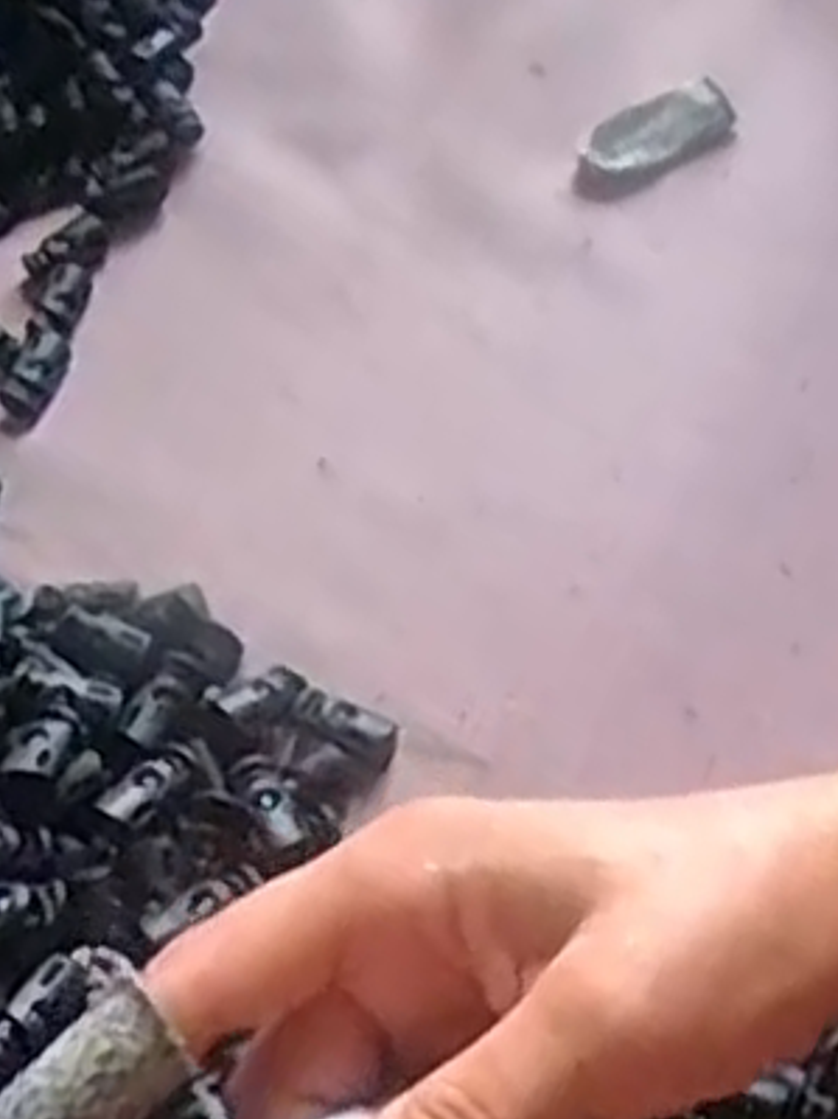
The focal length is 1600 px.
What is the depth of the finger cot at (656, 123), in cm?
55.5
